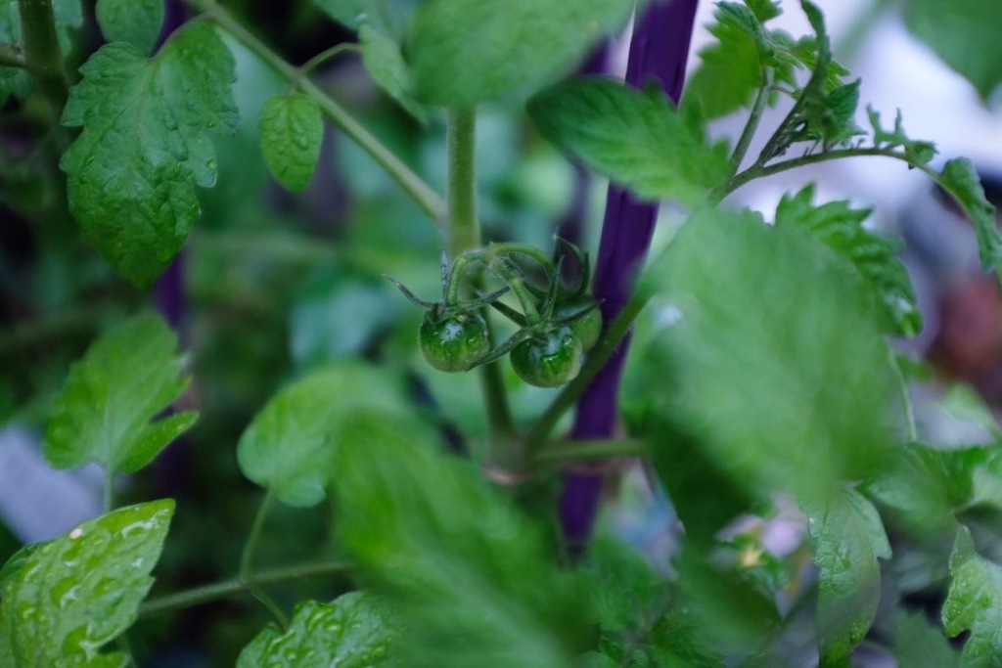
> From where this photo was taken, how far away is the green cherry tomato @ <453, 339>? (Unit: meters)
0.248m
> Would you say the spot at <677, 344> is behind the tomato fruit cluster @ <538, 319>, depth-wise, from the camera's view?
nope
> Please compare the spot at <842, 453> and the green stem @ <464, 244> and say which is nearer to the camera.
the spot at <842, 453>
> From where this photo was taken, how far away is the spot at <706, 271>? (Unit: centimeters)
19.8cm
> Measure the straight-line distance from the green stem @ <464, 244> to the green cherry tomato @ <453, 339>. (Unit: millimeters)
42mm
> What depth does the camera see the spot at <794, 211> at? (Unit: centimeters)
24.9cm
